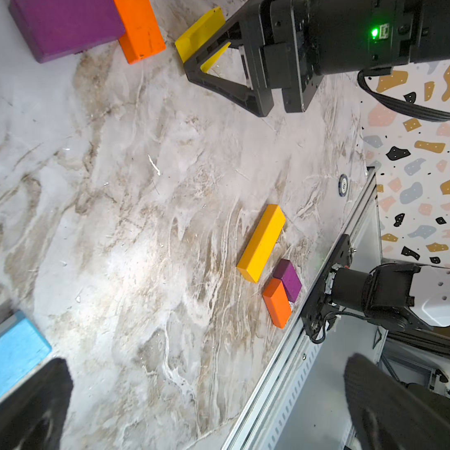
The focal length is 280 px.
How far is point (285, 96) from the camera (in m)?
0.189
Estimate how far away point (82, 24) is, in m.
0.168
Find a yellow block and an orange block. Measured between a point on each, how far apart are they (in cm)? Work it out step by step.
Yellow block: at (263, 241), depth ≈ 32.4 cm
Orange block: at (274, 294), depth ≈ 35.2 cm
Offset across the image ≈ 6.9 cm
Depth offset = 35.2 - 32.4 = 2.8 cm
Straight-line distance = √(offset across the image² + depth offset²) = √(6.9² + 2.8²) = 7.4 cm
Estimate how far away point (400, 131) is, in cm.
58.3
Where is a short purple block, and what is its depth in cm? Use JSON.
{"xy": [285, 272], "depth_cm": 36.8}
